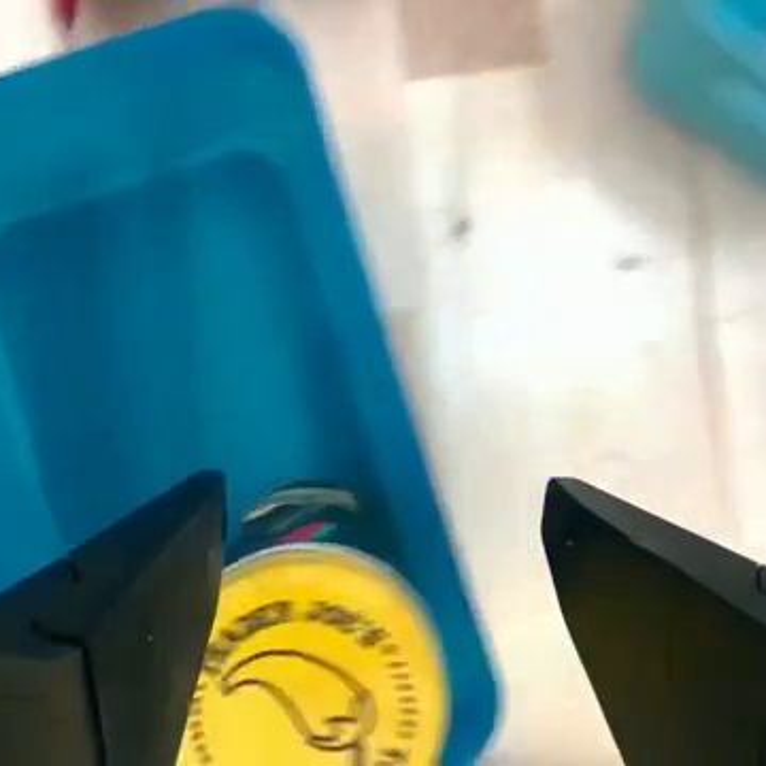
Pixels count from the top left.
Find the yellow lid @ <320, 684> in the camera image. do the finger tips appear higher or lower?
higher

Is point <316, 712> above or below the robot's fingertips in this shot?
below

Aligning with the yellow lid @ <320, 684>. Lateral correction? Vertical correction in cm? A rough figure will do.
1 cm to the left, then 3 cm down

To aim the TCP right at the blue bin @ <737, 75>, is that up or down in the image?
up

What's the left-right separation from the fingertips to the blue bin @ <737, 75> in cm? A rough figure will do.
9 cm to the right

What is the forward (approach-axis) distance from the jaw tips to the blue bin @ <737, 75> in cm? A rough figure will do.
9 cm

